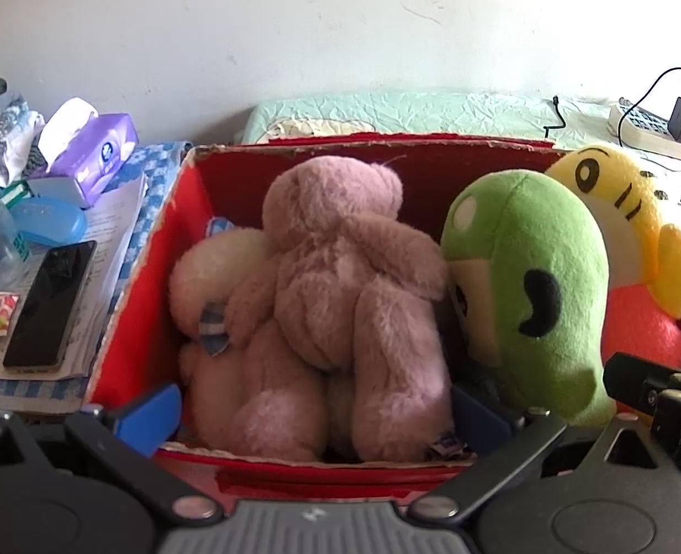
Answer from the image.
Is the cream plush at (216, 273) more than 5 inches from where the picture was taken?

Yep.

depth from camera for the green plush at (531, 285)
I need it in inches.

5.5 inches.

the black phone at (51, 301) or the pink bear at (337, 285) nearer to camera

The pink bear.

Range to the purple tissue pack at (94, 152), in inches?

17.5 inches.

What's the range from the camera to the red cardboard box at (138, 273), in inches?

6.9 inches.

